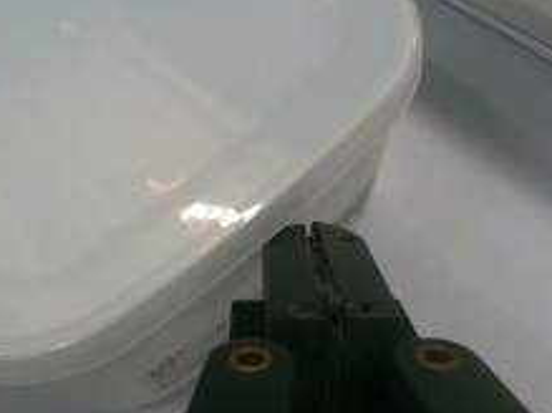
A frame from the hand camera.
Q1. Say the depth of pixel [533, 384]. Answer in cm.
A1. Close to 13 centimetres.

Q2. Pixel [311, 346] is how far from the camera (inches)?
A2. I'd say 3 inches.

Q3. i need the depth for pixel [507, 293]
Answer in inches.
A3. It's about 6 inches away.

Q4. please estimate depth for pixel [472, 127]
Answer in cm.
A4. 17 centimetres from the camera.

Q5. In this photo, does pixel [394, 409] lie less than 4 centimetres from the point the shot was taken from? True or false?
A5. false

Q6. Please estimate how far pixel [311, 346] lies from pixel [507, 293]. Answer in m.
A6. Around 0.09 metres, point to point.

